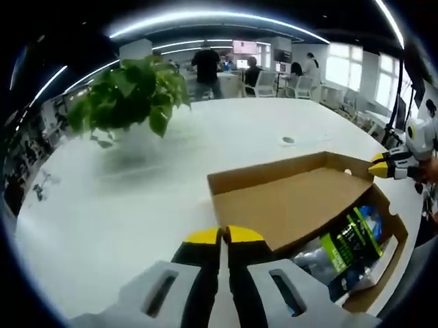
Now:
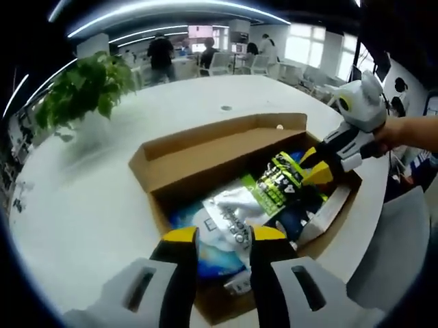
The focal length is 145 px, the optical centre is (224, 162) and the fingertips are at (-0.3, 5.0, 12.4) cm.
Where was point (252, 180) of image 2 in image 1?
[329, 239]
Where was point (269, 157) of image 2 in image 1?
[345, 214]
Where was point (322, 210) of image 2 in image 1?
[377, 266]
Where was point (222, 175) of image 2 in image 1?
[308, 236]
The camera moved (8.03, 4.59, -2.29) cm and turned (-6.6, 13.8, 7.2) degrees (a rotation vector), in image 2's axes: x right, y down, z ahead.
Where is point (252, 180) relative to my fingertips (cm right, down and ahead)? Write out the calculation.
Match in image 1: (329, 239)
Lens distortion: too large to triangulate
Depth ≈ 21.0 cm
Right of the camera = (x - centre x) · depth / focal length = (252 - 224) · 21.0 / 145 = 4.1 cm
Down from the camera = (y - centre y) · depth / focal length = (180 - 162) · 21.0 / 145 = 2.6 cm
Offset = (right, down, depth) - fingertips = (4.1, 2.6, 21.0) - (-0.3, 5.0, 12.4) = (4.4, -2.4, 8.6) cm
Between the fingers? no
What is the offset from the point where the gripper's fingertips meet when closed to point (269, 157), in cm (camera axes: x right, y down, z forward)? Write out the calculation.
Match in image 1: (345, 214)
Lens distortion: too large to triangulate
Depth ≈ 23.0 cm
Right of the camera ≈ 7.5 cm
Down from the camera ≈ -0.9 cm
Offset = (right, down, depth) - fingertips = (7.5, -0.9, 23.0) - (-0.3, 5.0, 12.4) = (7.8, -5.9, 10.6) cm
Between the fingers? no
